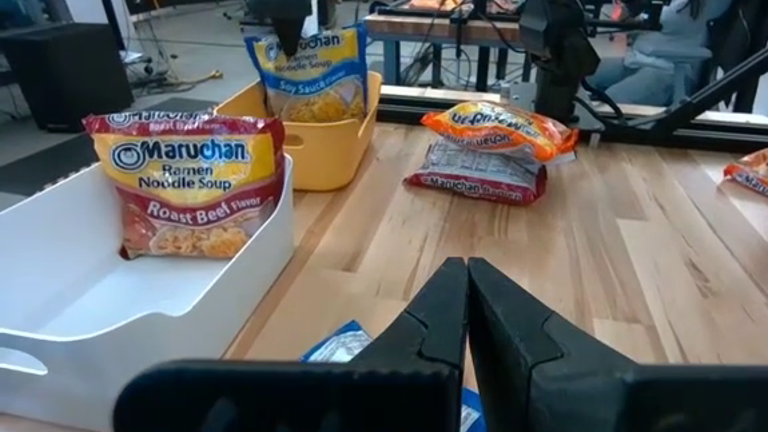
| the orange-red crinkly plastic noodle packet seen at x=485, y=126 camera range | 416 mm |
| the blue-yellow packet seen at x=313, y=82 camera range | 481 mm |
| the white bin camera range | 203 mm |
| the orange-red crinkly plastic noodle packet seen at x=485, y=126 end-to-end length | 152 mm |
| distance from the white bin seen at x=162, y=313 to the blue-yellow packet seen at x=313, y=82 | 334 mm |
